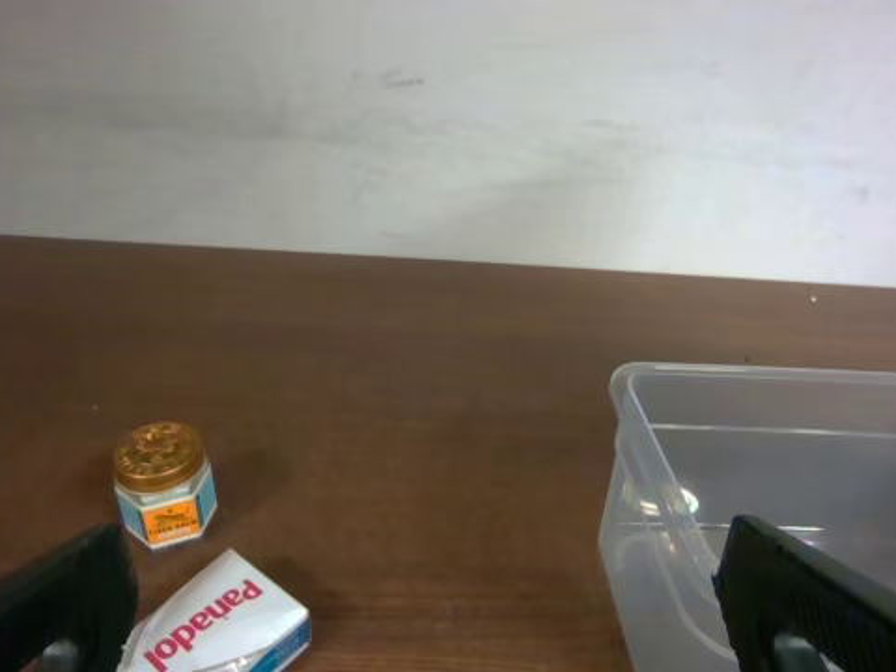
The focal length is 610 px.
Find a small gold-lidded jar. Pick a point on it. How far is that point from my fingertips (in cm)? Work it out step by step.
Where the fingertips would meet: at (427, 552), depth ≈ 9.5 cm
Small gold-lidded jar: at (163, 467), depth ≈ 27.3 cm
Ahead = object depth - fingertip depth = 27.3 - 9.5 = 17.8 cm
Right of the fingertips ≈ -12.1 cm
Down from the fingertips ≈ 2.5 cm
Distance = sqrt(ahead^2 + right^2 + down^2) = sqrt(17.8^2 + (-12.1)^2 + 2.5^2) = 21.7 cm
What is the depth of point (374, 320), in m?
0.51
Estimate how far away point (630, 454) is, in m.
0.26
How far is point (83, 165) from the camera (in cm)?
58.8
